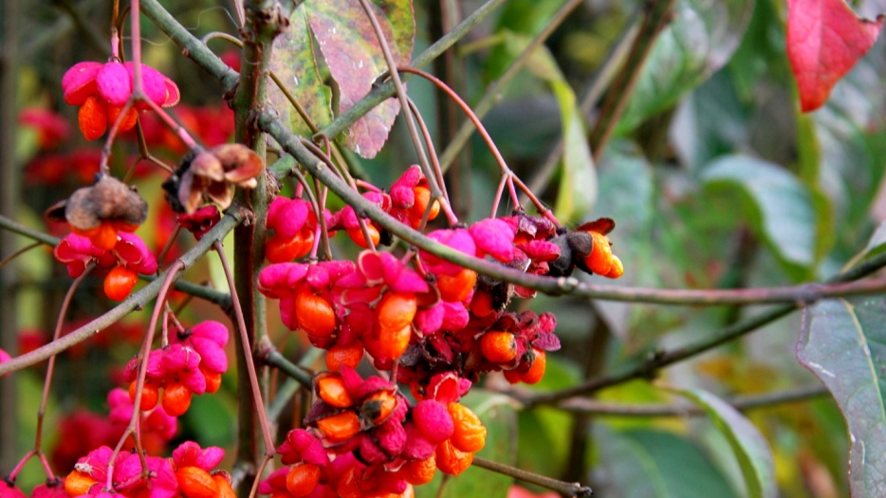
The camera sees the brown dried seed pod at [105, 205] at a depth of 13.2 centimeters.
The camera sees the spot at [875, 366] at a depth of 17.1 centimeters.
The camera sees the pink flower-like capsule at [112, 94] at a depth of 14.3 centimeters.
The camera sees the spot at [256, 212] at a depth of 14.9 centimeters.
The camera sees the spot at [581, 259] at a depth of 14.9 centimeters.
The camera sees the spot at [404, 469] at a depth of 14.3 centimeters.
